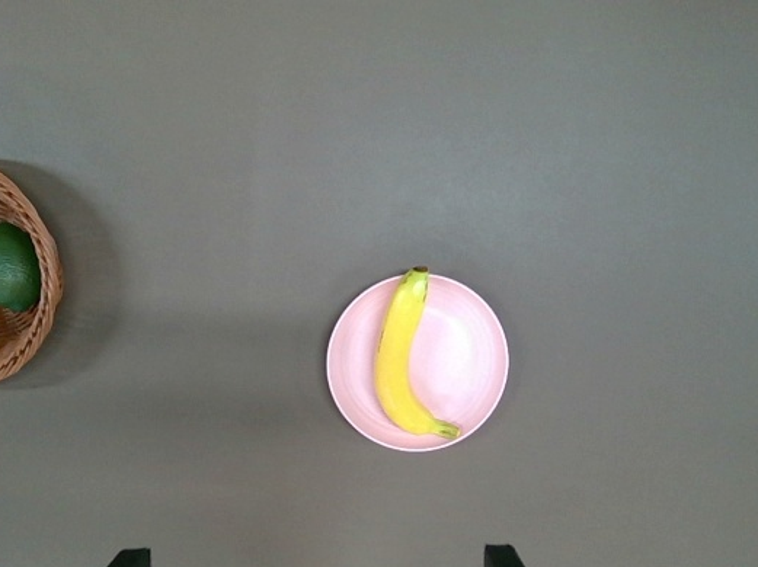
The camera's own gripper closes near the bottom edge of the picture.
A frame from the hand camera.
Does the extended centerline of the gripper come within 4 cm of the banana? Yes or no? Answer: no
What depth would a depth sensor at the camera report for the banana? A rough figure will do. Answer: About 61 cm from the camera.
